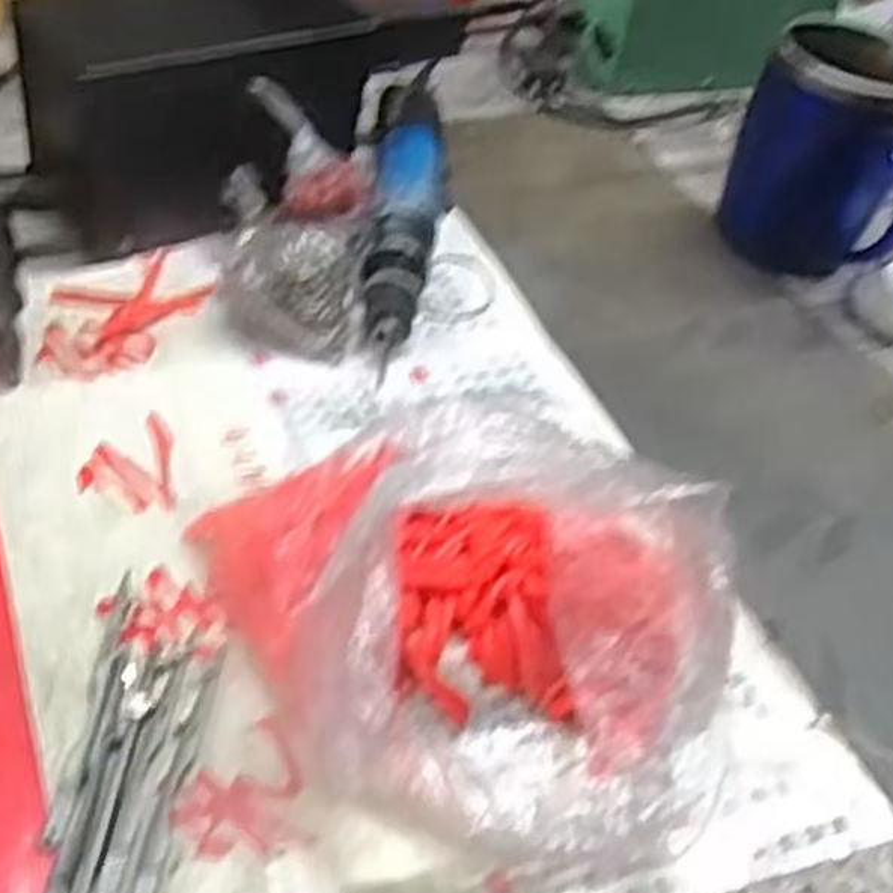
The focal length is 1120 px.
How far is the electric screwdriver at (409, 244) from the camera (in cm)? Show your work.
Opposite edges: (413, 80), (381, 381)
Actual span parallel to the image plane ≈ 16.5 cm
Span in the image = √((413 - 381)² + (381 - 80)²) = 303 px
Distance from the camera = focal length · actual span / span in the image = 1120 · 16.5 / 303 = 61.0 cm
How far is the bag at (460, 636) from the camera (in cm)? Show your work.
Opposite edges: (187, 540), (729, 540)
Actual span parallel to the image plane ≈ 18.4 cm
Span in the image = 729 - 187 = 542 px
Distance from the camera = focal length · actual span / span in the image = 1120 · 18.4 / 542 = 38.0 cm
